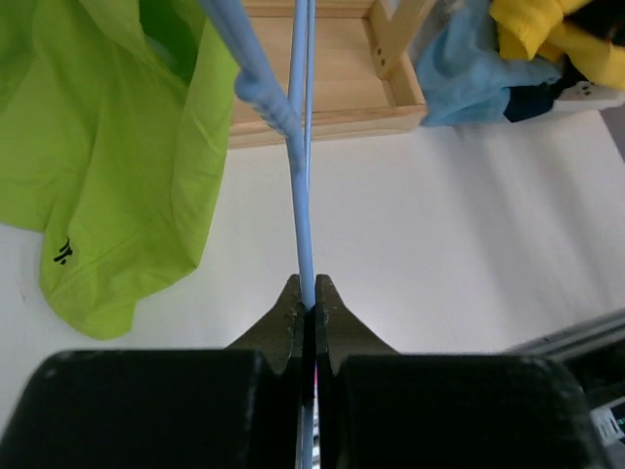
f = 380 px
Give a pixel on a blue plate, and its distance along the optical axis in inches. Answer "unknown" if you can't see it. unknown
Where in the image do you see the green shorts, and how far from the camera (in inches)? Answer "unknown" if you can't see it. (108, 176), 15.8 inches
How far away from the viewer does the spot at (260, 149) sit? 20.6 inches.
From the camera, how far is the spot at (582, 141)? 27.5 inches.
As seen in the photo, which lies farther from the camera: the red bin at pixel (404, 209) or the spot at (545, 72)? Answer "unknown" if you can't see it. unknown
